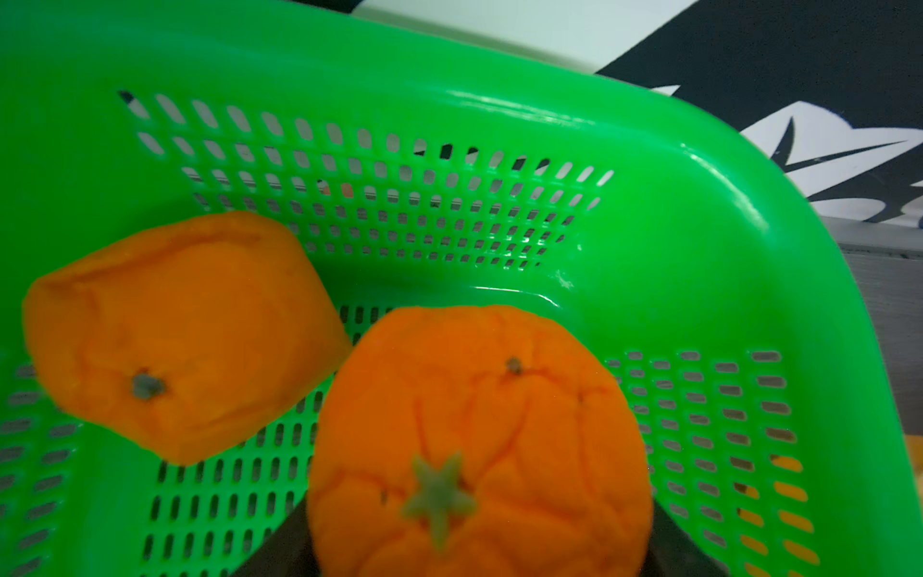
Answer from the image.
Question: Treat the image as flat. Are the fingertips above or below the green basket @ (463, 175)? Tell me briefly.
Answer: The fingertips appear below the green basket @ (463, 175) in the image.

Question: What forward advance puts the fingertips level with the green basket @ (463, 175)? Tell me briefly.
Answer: 43 mm or so.

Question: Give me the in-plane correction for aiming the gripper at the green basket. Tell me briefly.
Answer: 2 mm left and 69 mm up, roughly.

